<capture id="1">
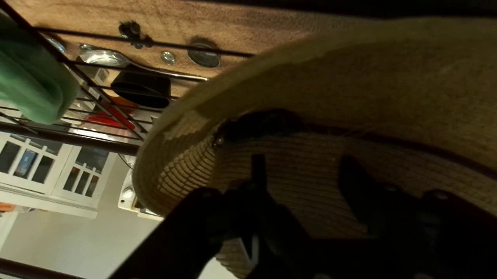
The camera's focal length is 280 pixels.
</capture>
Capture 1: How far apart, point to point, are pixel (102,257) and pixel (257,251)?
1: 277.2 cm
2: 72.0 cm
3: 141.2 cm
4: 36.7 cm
1
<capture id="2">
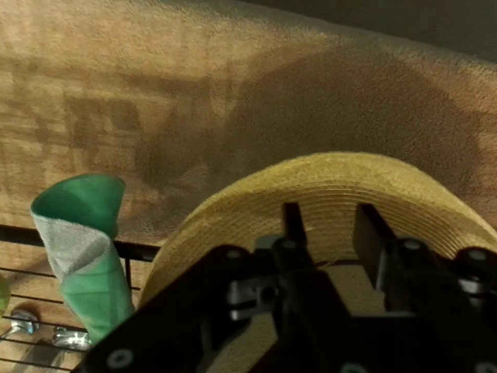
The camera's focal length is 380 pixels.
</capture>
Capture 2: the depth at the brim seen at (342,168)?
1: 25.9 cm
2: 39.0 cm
1
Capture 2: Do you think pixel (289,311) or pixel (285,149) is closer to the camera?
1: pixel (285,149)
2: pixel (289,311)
2
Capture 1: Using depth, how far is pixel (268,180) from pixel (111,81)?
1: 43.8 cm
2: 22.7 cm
1
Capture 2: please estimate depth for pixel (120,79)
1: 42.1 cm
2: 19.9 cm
1
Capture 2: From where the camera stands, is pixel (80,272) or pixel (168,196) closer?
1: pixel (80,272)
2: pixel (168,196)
1
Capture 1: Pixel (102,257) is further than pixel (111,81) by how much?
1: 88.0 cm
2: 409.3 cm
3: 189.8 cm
3
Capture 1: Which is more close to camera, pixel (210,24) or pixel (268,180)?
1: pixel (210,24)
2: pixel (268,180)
2
